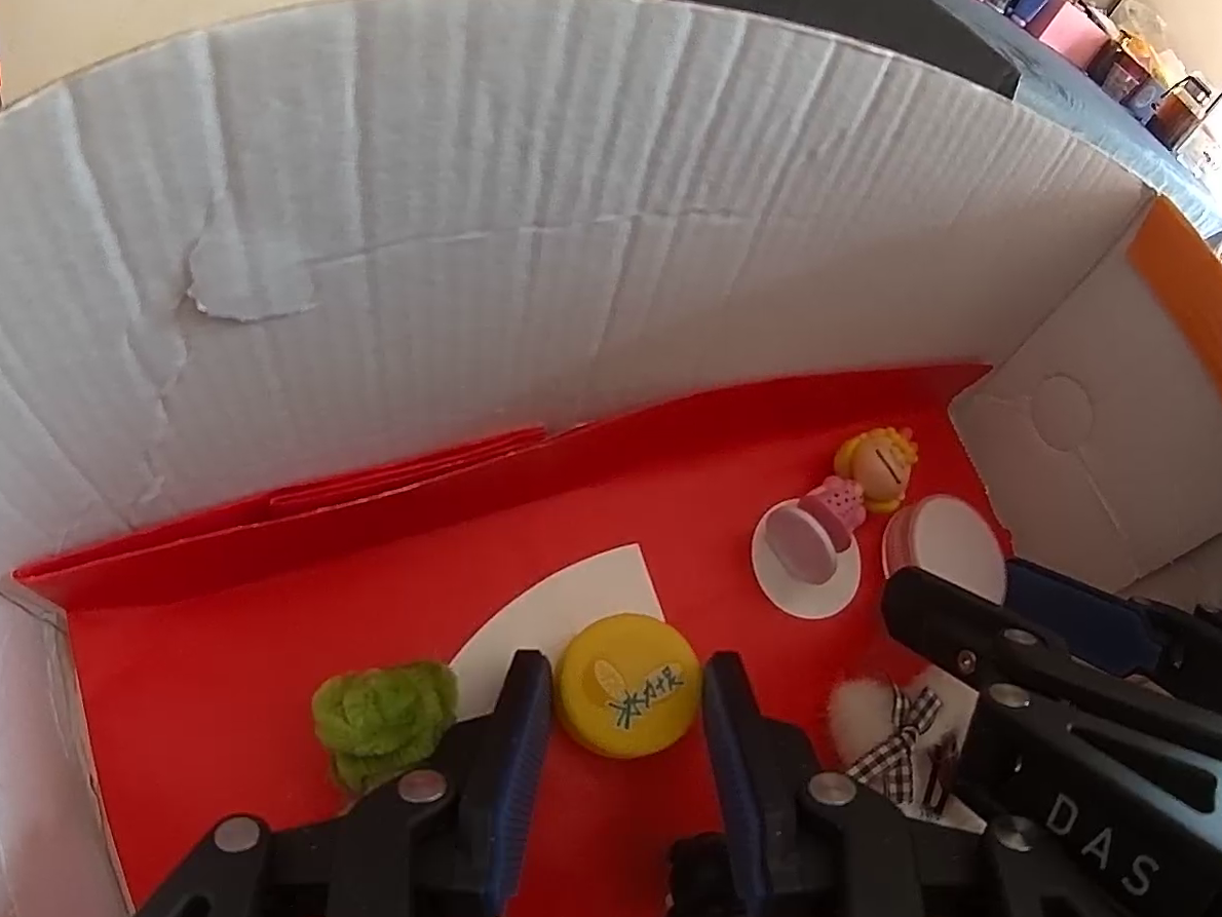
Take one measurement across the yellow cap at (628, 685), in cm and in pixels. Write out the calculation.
Real span ≈ 2.8 cm
Edge pixels: (628, 612), (628, 759)
Apparent span = 759 − 612 = 147 px
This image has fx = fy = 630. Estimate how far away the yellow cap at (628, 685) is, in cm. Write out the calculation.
Distance = focal length × real span ÷ apparent span = 630 × 2.8 ÷ 147 = 12.0 cm
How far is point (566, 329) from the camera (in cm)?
9.7
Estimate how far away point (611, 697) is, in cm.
11.2
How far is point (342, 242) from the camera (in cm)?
6.7
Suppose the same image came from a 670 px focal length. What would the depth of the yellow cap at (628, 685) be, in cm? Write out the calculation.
Distance = focal length × real span ÷ apparent span = 670 × 2.8 ÷ 147 = 12.8 cm
